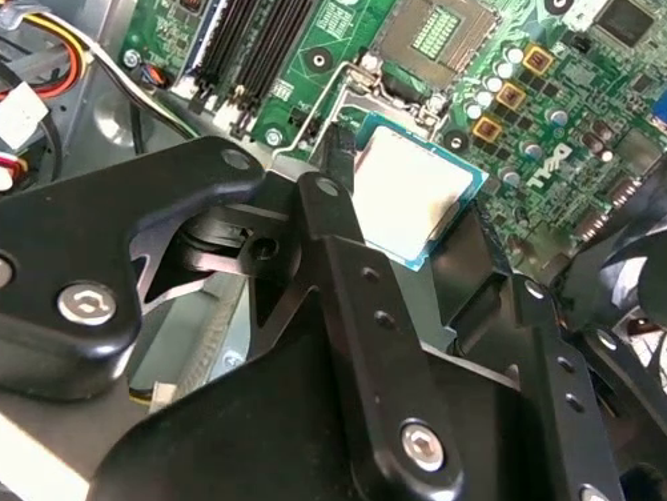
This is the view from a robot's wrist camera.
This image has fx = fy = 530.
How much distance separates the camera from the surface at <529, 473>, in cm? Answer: 7.5 cm
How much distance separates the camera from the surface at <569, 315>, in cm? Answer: 21.0 cm
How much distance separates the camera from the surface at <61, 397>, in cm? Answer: 6.5 cm
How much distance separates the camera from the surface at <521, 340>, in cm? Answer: 10.2 cm
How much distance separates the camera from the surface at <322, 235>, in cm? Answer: 9.6 cm
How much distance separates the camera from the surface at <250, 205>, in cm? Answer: 10.6 cm
